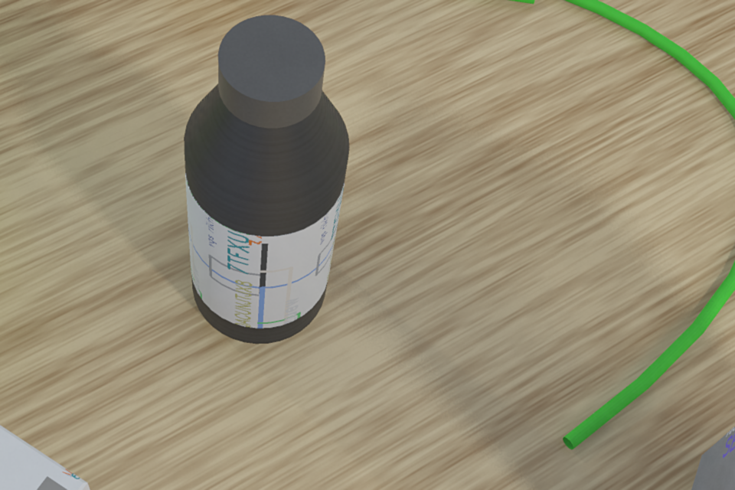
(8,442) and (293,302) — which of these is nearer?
(8,442)

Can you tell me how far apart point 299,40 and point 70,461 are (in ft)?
0.58

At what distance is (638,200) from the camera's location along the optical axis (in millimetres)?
490

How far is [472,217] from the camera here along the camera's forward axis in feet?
1.57

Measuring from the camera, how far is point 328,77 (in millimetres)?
503

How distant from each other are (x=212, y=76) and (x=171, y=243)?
3.20 inches

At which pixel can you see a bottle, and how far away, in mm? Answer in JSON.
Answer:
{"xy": [264, 183], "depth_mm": 348}

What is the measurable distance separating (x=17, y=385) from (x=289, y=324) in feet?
0.33

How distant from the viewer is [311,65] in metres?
0.33

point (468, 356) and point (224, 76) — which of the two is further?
point (468, 356)

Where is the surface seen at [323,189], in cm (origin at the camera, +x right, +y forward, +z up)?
(-1.3, 35.8, 1.7)

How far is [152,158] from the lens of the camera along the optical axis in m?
0.47

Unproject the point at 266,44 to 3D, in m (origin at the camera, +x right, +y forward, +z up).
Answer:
(-0.028, 0.330, 0.056)

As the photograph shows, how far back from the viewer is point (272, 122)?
0.33 meters

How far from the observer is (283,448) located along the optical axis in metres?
0.42

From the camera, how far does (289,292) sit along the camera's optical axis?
40.7 cm

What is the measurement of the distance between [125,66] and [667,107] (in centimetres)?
23.4

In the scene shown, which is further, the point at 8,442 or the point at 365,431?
the point at 365,431
